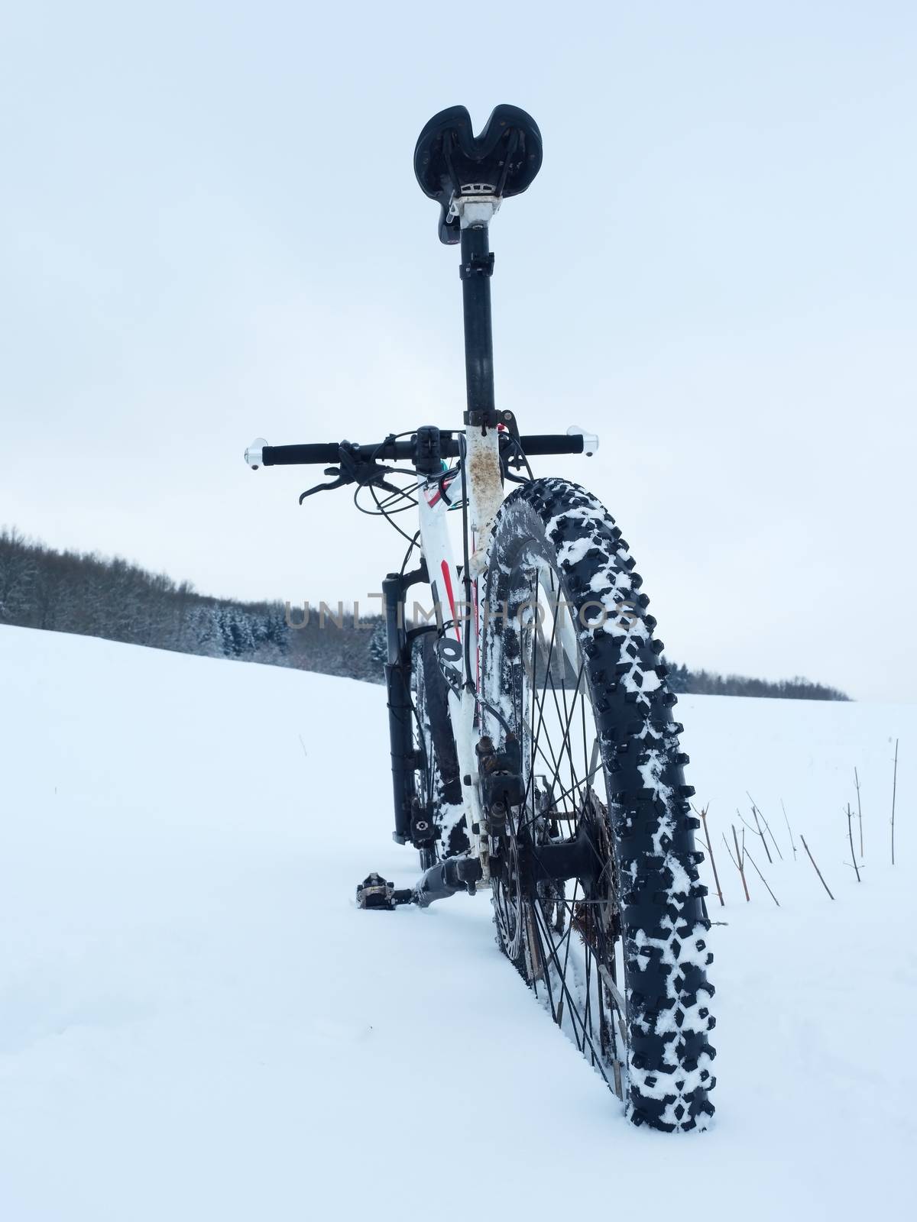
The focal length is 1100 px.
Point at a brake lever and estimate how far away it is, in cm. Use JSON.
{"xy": [354, 473], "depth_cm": 168.5}
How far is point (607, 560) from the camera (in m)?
1.04
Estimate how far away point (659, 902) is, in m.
0.97
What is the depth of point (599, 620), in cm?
101.4
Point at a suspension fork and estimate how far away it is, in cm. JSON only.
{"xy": [400, 704], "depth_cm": 193.7}
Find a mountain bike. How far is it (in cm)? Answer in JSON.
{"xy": [532, 692], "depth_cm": 130.5}
